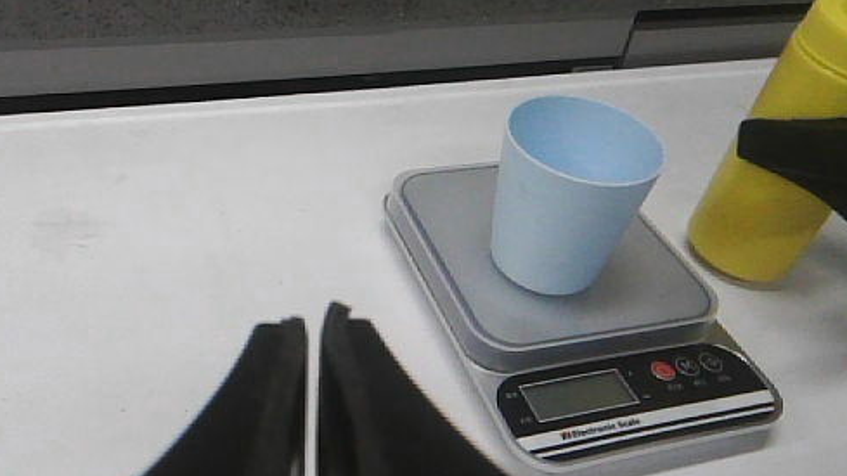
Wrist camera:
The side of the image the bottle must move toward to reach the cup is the left.
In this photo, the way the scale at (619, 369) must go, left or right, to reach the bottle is right.
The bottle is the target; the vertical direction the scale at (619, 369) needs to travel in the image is up.
